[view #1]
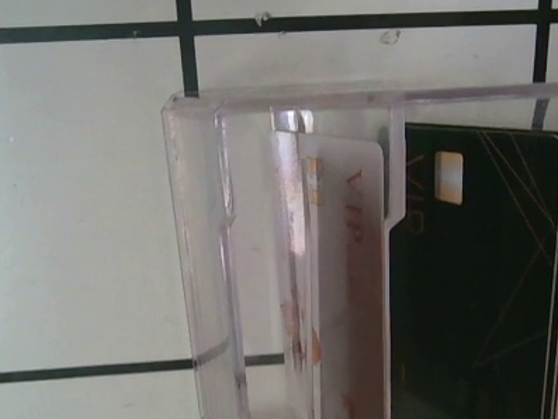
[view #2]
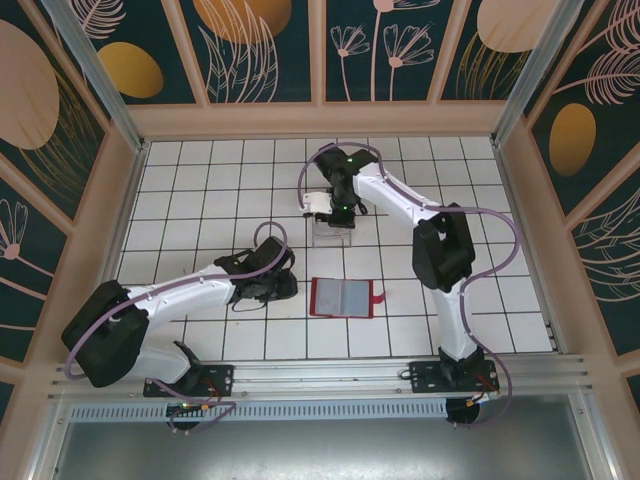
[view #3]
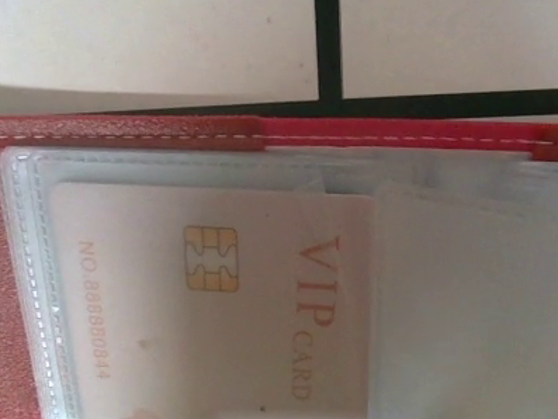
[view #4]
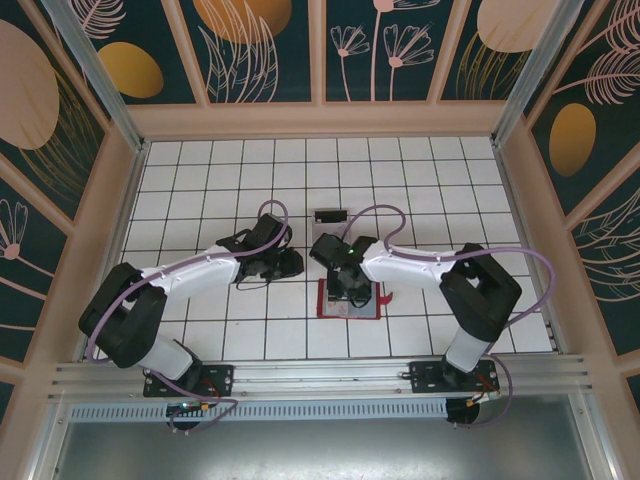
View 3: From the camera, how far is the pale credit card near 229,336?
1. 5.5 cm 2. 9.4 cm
2

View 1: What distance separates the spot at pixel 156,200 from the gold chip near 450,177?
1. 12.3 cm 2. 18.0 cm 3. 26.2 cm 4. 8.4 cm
4

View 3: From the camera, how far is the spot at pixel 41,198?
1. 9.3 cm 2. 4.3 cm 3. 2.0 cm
1

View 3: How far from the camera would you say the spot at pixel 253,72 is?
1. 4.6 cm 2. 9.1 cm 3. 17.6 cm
2

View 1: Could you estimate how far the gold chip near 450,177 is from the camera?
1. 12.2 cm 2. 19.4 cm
1

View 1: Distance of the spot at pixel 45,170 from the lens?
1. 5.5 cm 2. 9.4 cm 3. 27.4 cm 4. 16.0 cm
4

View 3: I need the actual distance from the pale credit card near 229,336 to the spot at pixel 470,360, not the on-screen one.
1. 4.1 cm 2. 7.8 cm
1

